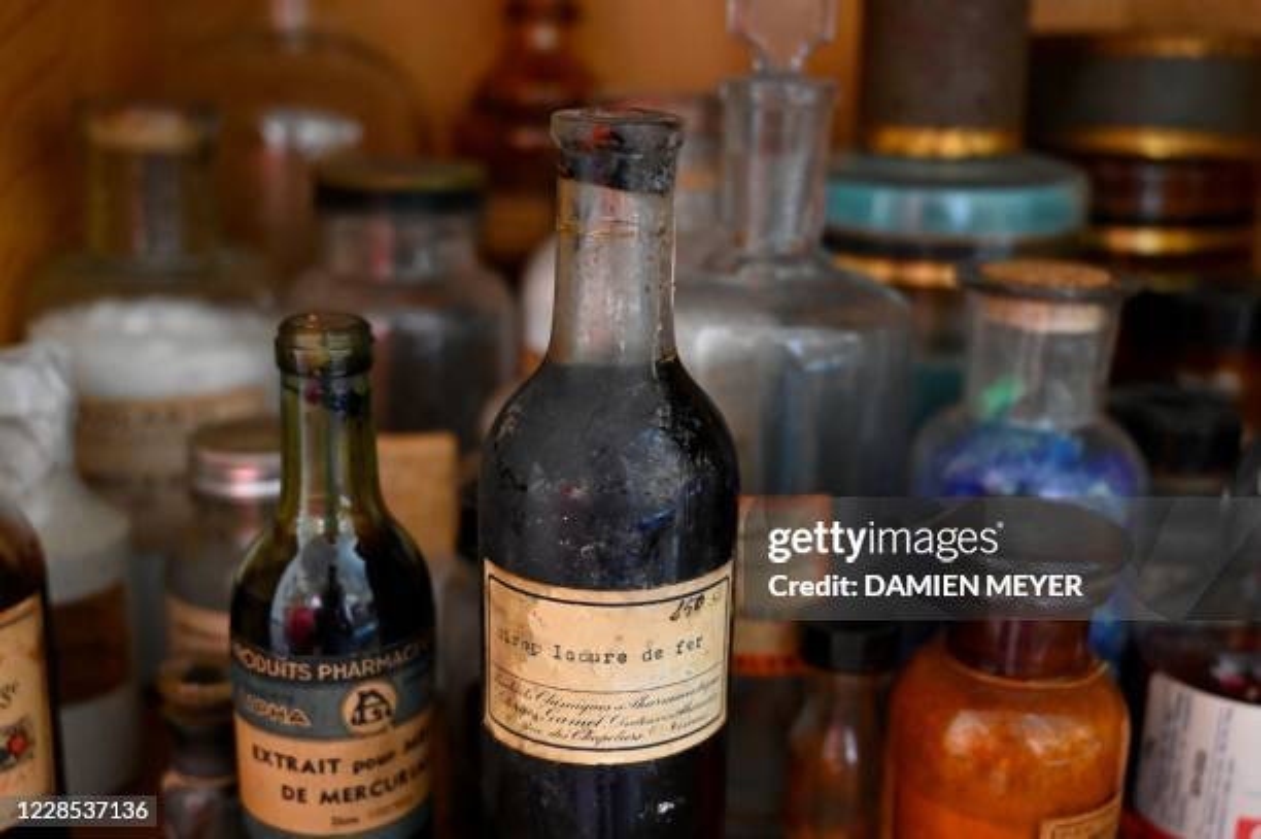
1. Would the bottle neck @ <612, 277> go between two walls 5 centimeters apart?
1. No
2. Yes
2
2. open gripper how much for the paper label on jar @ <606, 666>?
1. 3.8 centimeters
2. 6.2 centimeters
2
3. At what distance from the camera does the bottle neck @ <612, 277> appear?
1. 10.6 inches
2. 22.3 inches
2
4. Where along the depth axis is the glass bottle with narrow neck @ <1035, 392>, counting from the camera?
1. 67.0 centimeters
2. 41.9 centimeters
1
